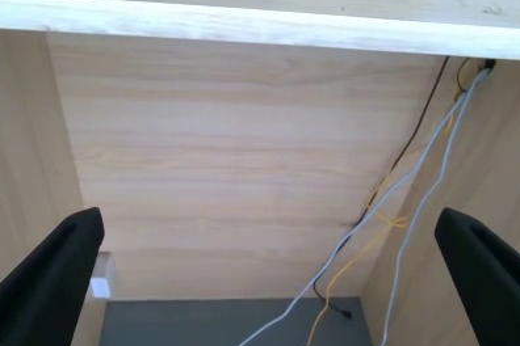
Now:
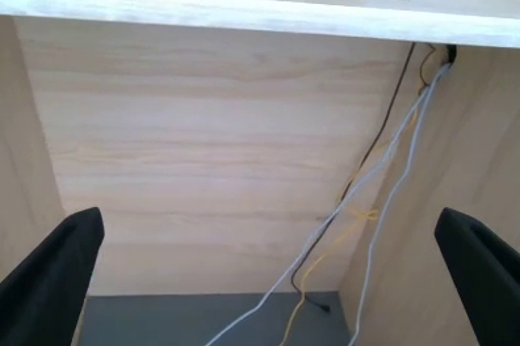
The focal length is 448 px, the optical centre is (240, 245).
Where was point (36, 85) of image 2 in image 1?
[64, 91]
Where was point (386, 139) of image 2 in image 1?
[418, 145]
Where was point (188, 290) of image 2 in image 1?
[209, 295]
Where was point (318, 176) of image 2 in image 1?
[346, 182]
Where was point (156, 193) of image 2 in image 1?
[181, 199]
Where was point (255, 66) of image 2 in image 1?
[287, 71]
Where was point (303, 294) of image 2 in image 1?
[327, 300]
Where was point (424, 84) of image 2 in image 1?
[461, 90]
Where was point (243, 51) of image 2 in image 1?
[276, 56]
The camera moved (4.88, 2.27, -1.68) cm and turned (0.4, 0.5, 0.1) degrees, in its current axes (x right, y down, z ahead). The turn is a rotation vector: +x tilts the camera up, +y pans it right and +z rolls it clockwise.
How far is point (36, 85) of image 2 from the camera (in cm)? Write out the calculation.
Same point in image 1: (64, 91)
Lens distortion: small
Without the rotation = (64, 91) rotated by (-0.4, -0.5, -0.1) degrees = (60, 94)
Shift in x = 60 − 36 = 24 px
Pixels from centre = 60 − 240 = -180 px
Depth = (focal length × move right − pixels from centre × move ahead) / shift = (448 × 4.88 − (-180) × (-1.68)) / 24 = (2186.24 − 302.4) / 24 = 1883.84 / 24 = 78.5 cm
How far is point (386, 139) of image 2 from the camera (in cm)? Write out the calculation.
Same point in image 1: (418, 145)
Lens distortion: small
Without the rotation = (418, 145) rotated by (-0.4, -0.5, -0.1) degrees = (413, 148)
Shift in x = 413 − 386 = 27 px
Pixels from centre = 413 − 240 = 173 px
Depth = (focal length × move right − pixels from centre × move ahead) / shift = (448 × 4.88 − 173 × (-1.68)) / 27 = (2186.24 − (-290.64)) / 27 = 2476.88 / 27 = 91.7 cm
